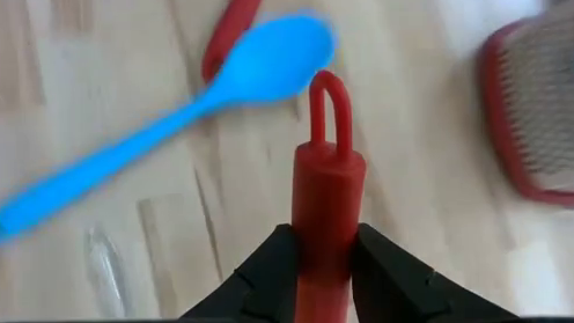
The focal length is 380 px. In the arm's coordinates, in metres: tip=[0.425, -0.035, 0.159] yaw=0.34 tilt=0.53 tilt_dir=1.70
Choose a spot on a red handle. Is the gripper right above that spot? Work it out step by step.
Red handle: pixel (324, 225)
Where the gripper would land: (332, 246)
Error right in the picture ≈ -0.006 m
Error up in the picture ≈ 0.005 m
Picture right, in the arm's axes = (cos(yaw), sin(yaw)) = (cos(0.34), sin(0.34)) = (0.943, 0.333)
Picture up, in the arm's axes = (-sin(yaw), cos(yaw)) = (-0.333, 0.943)
Move = error right × picture right + error up × picture up = -0.006 × (0.943, 0.333) + 0.005 × (-0.333, 0.943) = (-0.007, 0.003) m
New position = tip + move = (0.425, -0.035) + (-0.007, 0.003) = (0.418, -0.032) m
Length of the move = √((-0.007)² + 0.003²) = 0.008 m
Lined up (within 0.02 m)? 0.008 < 0.02, so yes
